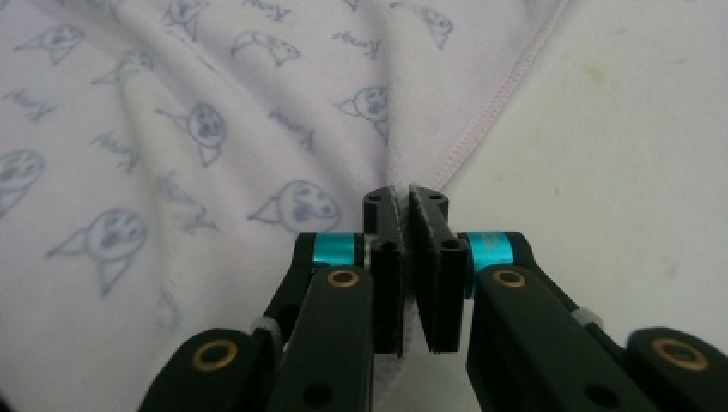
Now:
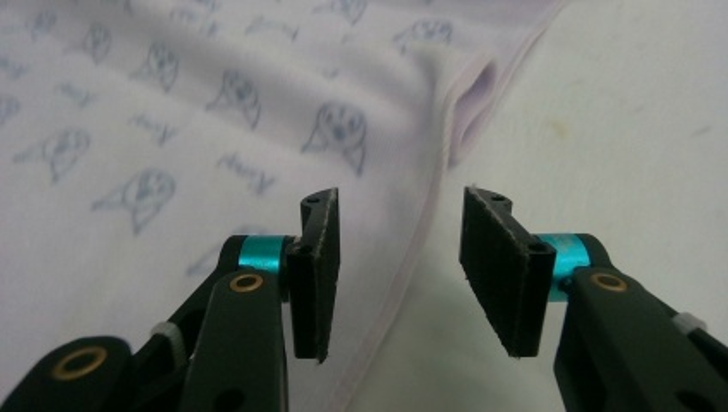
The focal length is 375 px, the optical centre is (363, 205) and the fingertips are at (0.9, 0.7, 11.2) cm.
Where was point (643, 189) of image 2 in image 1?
[674, 135]
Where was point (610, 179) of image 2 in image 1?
[642, 123]
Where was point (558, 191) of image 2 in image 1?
[590, 131]
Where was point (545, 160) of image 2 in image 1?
[579, 103]
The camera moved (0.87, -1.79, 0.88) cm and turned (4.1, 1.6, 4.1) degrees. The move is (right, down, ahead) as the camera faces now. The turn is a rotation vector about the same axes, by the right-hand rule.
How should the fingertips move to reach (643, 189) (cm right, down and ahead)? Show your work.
In image 1: (674, 135)
Lens distortion: small
With the camera's turn undone = (674, 135) rotated by (-4.1, -1.6, -4.1) degrees = (648, 143)
Shift in y = 143 - 189 = -46 px
Pixels from centre = 143 - 205 = -62 px
Depth = (focal length · move down - pixels from centre · move ahead) / shift = (375 · (-1.79) - (-62) · 0.88) / (-46) = (-671.25 - (-54.56)) / (-46) = -616.69 / (-46) = 13.4 cm
Right of the camera = (x - centre x) · depth / focal length = (643 - 363) · 13.4 / 375 = 10.0 cm
Down from the camera = (y - centre y) · depth / focal length = (189 - 205) · 13.4 / 375 = -0.6 cm
Offset = (right, down, depth) - fingertips = (10.0, -0.6, 13.4) - (0.9, 0.7, 11.2) = (9.1, -1.3, 2.2) cm
Would the fingertips close on that exact spot? no
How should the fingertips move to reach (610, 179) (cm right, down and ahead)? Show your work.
In image 1: (642, 123)
Lens distortion: small
With the camera's turn undone = (642, 123) rotated by (-4.1, -1.6, -4.1) degrees = (617, 133)
Shift in y = 133 - 179 = -46 px
Pixels from centre = 133 - 205 = -72 px
Depth = (focal length · move down - pixels from centre · move ahead) / shift = (375 · (-1.79) - (-72) · 0.88) / (-46) = (-671.25 - (-63.36)) / (-46) = -607.89 / (-46) = 13.2 cm
Right of the camera = (x - centre x) · depth / focal length = (610 - 363) · 13.2 / 375 = 8.7 cm
Down from the camera = (y - centre y) · depth / focal length = (179 - 205) · 13.2 / 375 = -0.9 cm
Offset = (right, down, depth) - fingertips = (8.7, -0.9, 13.2) - (0.9, 0.7, 11.2) = (7.8, -1.6, 2.0) cm
Would the fingertips close on that exact spot? no
